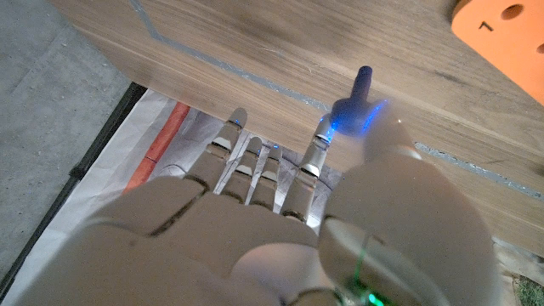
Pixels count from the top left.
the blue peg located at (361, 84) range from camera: 13.8 cm
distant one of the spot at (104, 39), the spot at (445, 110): The spot at (104, 39)
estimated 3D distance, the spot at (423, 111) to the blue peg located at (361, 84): 14.7 cm
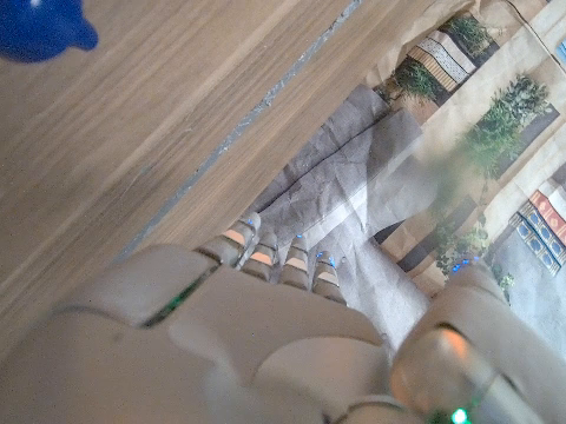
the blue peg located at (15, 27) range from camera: 10.1 cm
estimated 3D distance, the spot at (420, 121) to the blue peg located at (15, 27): 55.2 cm
